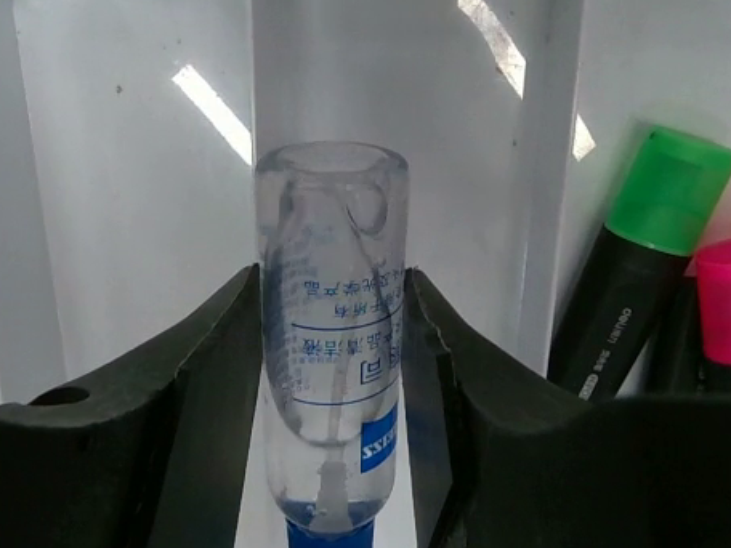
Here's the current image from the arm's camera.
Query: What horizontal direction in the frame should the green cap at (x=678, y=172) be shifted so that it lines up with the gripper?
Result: left
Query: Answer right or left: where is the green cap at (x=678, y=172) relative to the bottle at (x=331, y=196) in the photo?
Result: right
